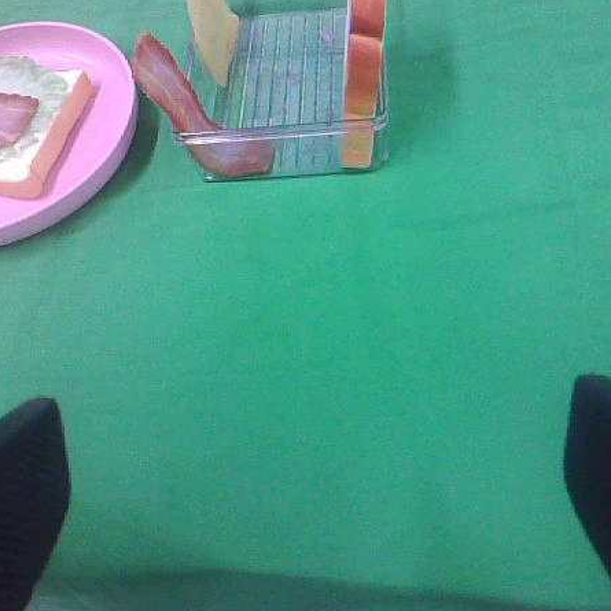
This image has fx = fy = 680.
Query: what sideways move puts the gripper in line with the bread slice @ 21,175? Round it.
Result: My estimate is 17 centimeters left.
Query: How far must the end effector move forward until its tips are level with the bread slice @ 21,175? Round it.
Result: About 33 centimeters, forward only.
